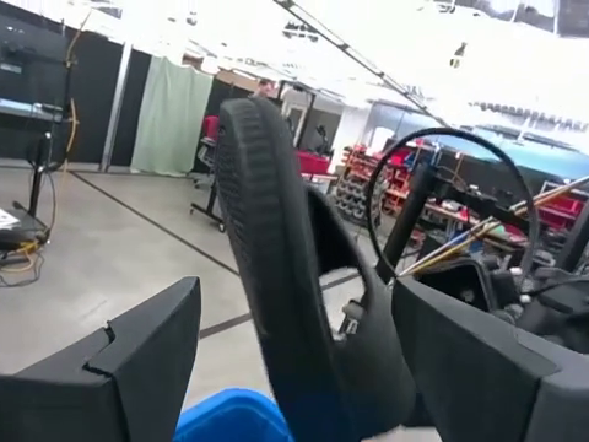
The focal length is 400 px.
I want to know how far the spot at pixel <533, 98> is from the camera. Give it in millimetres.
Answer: 4502 mm
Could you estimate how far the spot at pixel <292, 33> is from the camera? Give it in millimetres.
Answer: 4945 mm
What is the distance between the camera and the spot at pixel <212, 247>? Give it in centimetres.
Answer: 383 cm
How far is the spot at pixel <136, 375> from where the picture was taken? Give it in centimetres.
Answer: 6 cm
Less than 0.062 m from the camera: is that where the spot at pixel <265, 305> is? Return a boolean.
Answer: false
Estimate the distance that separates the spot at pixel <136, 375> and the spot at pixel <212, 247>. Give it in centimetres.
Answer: 386 cm
